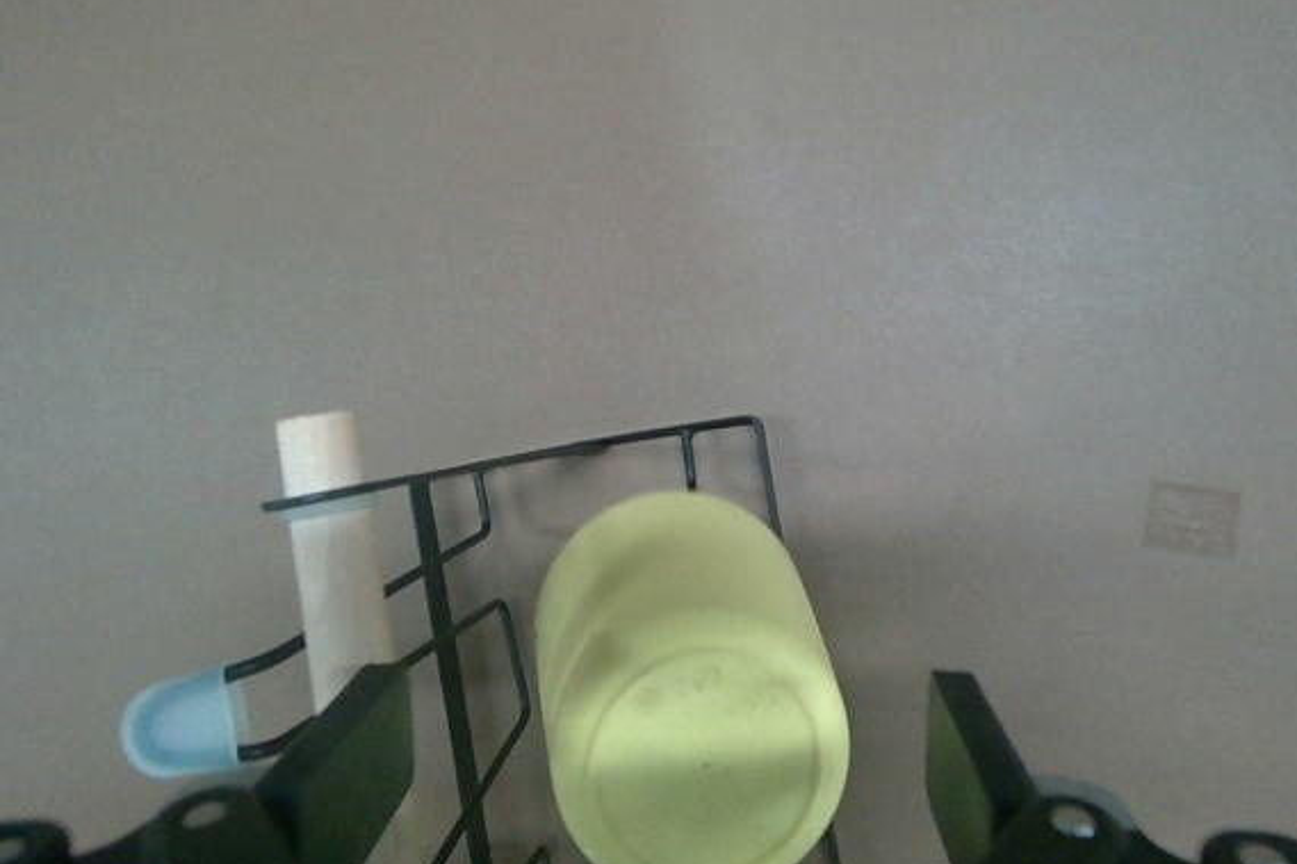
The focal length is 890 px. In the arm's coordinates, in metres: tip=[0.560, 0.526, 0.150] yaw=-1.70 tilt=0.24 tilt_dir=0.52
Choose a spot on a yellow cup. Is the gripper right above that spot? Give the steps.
Yellow cup: at (691, 696)
Where the gripper would land: (677, 689)
Gap right in the picture ~ 0.003 m
Gap up in the picture ~ -0.001 m
Picture right, in the arm's axes = (cos(yaw), sin(yaw)) = (cos(-1.70), sin(-1.70)) = (-0.129, -0.992)
Picture up, in the arm's axes = (-sin(yaw), cos(yaw)) = (0.992, -0.129)
Move = gap right * picture right + gap up * picture up = 0.003 * (-0.129, -0.992) + (-0.001) * (0.992, -0.129) = (-0.001, -0.003) m
New position = tip + move = (0.560, 0.526) + (-0.001, -0.003) = (0.559, 0.523) m
Distance to move = sqrt((-0.001)**2 + (-0.003)**2) = 0.003 m
Lined up (within 0.02 m)? 0.003 < 0.02, so yes
